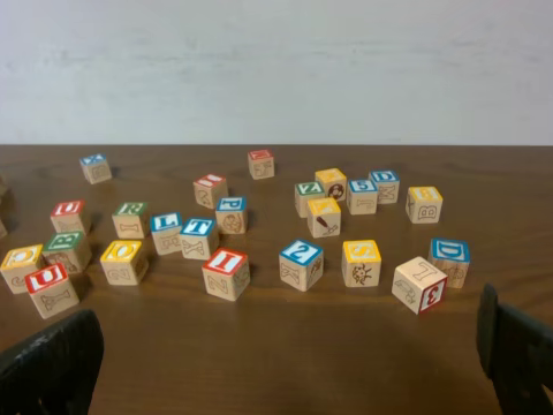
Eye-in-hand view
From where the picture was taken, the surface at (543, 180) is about 18.8 in away.
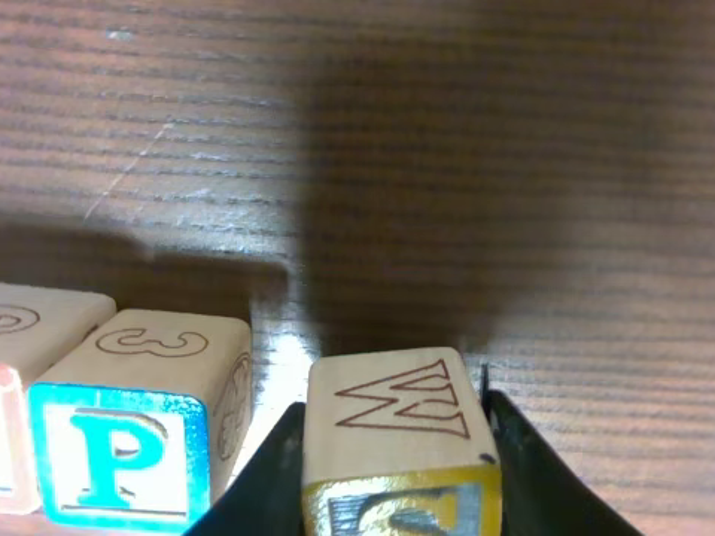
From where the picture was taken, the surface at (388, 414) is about 3.4 in away.
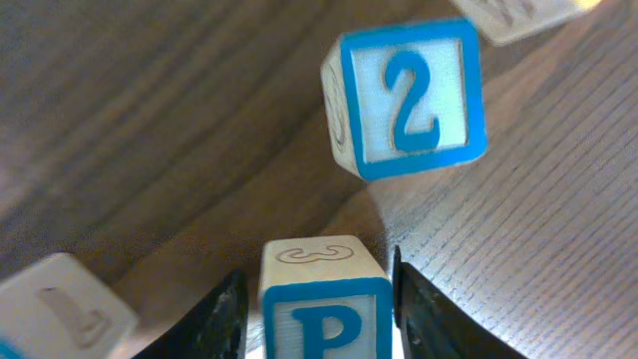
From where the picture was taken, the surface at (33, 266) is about 3.2 in away.
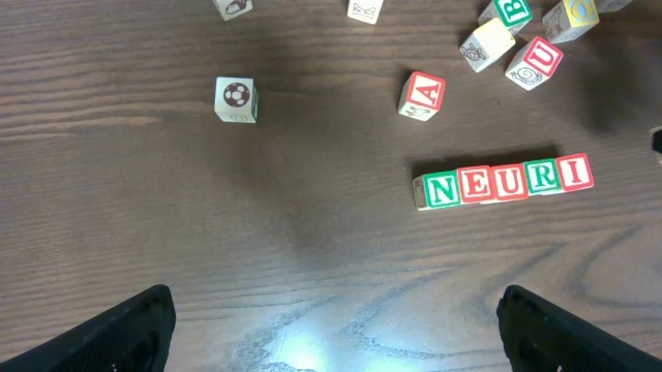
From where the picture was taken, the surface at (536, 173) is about 11.6 in away.
